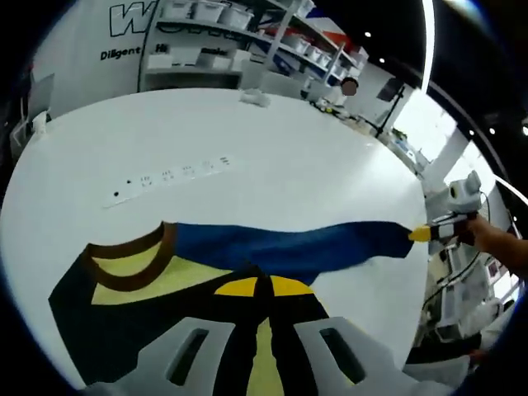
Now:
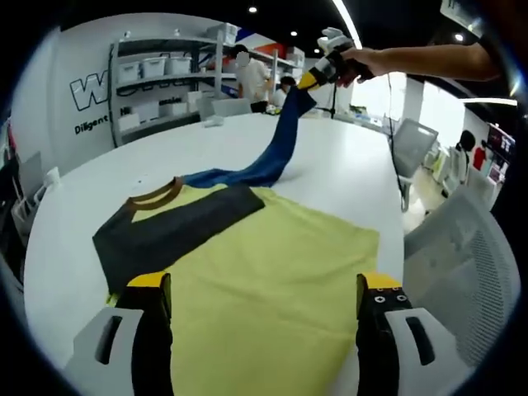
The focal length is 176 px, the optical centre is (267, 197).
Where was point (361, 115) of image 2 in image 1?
[400, 143]
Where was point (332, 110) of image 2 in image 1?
[379, 129]
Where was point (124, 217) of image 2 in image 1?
[82, 284]
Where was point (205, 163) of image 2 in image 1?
[222, 189]
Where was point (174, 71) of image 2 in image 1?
[230, 22]
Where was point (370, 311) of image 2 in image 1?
on the gripper
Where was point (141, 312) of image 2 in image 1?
on the gripper
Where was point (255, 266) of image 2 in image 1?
out of view
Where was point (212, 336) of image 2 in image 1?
out of view
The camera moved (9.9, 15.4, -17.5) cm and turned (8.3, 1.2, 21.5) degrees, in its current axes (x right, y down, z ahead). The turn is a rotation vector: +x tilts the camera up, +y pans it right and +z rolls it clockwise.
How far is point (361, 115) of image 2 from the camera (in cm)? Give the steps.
Match in image 1: (400, 143)
Lens distortion: too large to triangulate
Depth by eye ≈ 298.0 cm
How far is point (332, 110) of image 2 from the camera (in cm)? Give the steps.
Match in image 1: (379, 129)
Lens distortion: too large to triangulate
Depth by eye ≈ 191.8 cm
